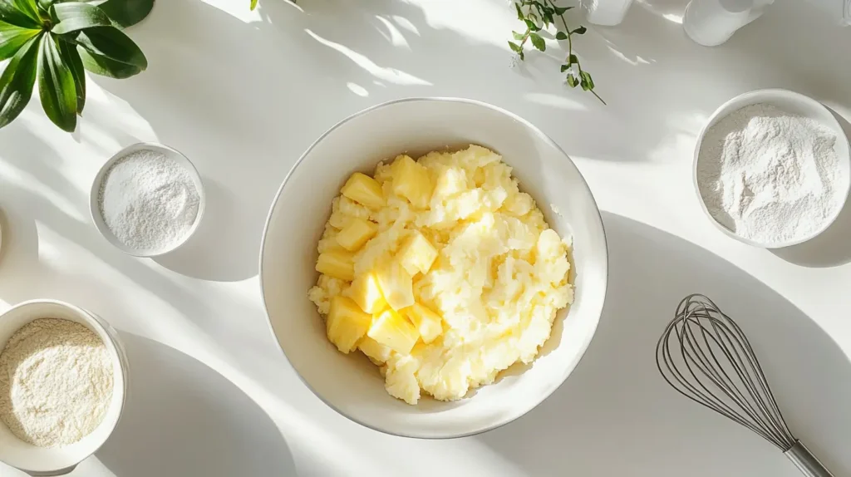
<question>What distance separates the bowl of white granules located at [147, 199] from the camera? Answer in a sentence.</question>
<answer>The camera is 59.0 centimetres from the bowl of white granules located at [147, 199].</answer>
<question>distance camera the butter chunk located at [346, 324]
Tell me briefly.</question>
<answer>About 54.3 centimetres from the camera.</answer>
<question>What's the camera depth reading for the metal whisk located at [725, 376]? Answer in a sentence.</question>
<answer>It's roughly 59.9 centimetres from the lens.</answer>
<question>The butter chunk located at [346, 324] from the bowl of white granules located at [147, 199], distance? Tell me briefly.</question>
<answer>About 17.5 centimetres, straight-line.</answer>
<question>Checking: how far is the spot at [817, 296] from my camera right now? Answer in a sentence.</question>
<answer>Its depth is about 60.5 centimetres.</answer>
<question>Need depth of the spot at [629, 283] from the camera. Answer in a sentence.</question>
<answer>The camera is 60.2 centimetres from the spot at [629, 283].</answer>
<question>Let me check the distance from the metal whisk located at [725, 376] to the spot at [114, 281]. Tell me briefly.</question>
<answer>Straight line: 45.4 centimetres.</answer>
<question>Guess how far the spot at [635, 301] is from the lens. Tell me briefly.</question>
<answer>60.2 centimetres, roughly.</answer>
